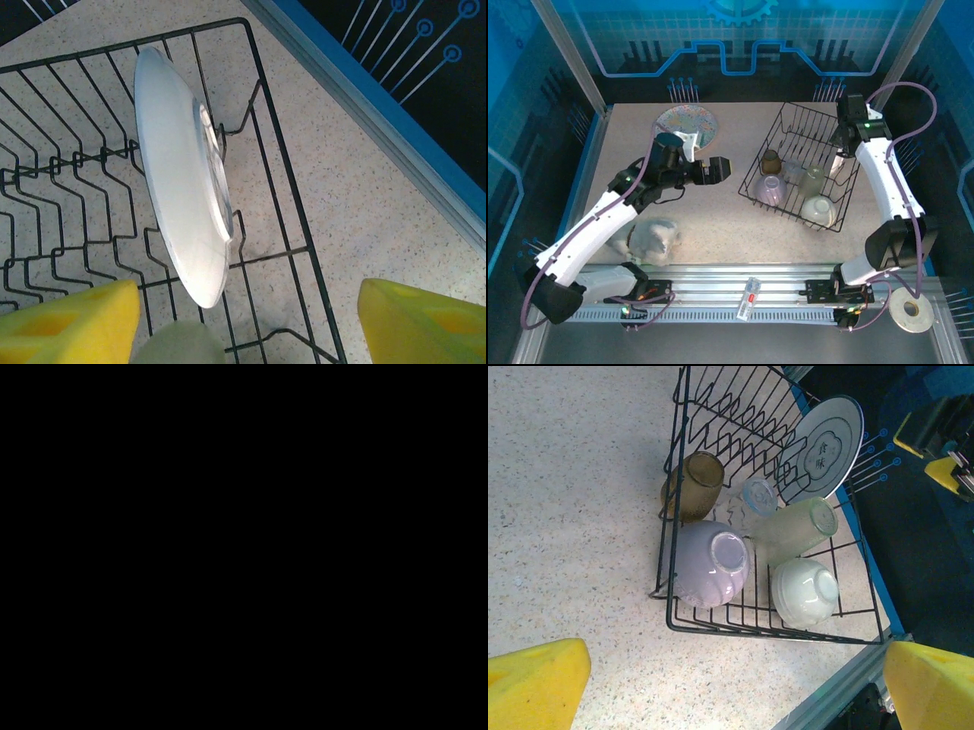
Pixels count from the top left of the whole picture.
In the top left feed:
How far does the arm still need to advance before the fingertips are even with the white plate at (178,174)? Measure in mm. Answer: 76
Relative to my fingertips, how far to the side is the white plate at (178,174)? Measure in mm. Use signs: + is left. Answer: 37
As viewed from the wrist camera, by how much is the white plate at (178,174) above or below the gripper's line? Measure in mm. Count up as positive. Answer: 7
